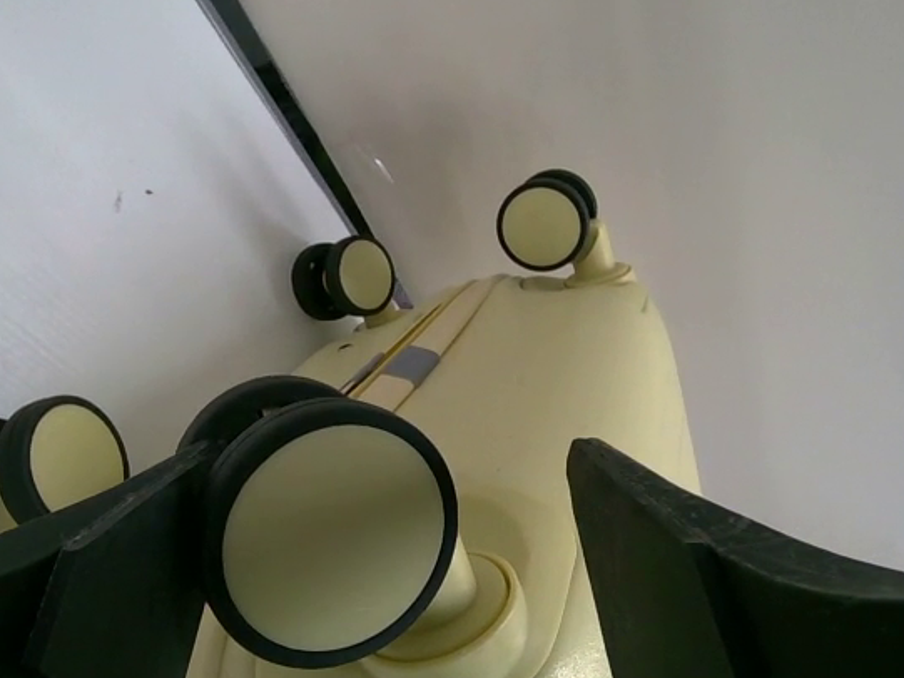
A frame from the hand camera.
[request] How big is the gap between the gripper tips and the wheel at column 330, row 535 in inches?
[reply] 1.2
